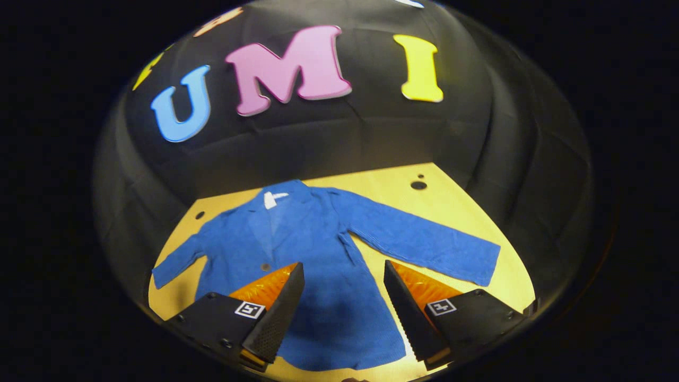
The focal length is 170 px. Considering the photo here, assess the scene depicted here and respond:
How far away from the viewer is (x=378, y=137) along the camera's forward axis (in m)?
0.535

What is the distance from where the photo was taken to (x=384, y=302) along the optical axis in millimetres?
230

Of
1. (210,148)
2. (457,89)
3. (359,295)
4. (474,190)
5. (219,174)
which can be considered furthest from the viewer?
(474,190)

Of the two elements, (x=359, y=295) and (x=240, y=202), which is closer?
(x=359, y=295)

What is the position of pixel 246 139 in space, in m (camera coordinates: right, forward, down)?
(-0.322, 0.491, -0.216)

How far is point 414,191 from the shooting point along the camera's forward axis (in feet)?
1.627

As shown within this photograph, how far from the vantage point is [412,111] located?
0.460m

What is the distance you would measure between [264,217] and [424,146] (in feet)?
2.059

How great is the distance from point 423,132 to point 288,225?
0.563 m

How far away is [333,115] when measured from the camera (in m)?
0.466

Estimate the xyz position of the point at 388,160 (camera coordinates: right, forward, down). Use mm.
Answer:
(178, 608, -148)

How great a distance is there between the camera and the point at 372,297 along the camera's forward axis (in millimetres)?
241

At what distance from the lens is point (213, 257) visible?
0.334 meters

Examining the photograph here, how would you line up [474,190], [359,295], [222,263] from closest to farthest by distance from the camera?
[359,295] → [222,263] → [474,190]

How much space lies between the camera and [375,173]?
618 mm

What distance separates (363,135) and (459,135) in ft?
1.330

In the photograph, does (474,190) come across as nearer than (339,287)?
No

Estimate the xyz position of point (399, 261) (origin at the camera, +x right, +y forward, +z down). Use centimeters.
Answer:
(12.1, 30.9, 15.3)

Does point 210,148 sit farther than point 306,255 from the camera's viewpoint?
Yes

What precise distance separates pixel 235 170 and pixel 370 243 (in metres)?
0.575

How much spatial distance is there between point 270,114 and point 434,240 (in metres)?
0.597

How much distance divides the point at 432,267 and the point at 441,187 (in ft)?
1.065

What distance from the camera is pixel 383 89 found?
1.334ft
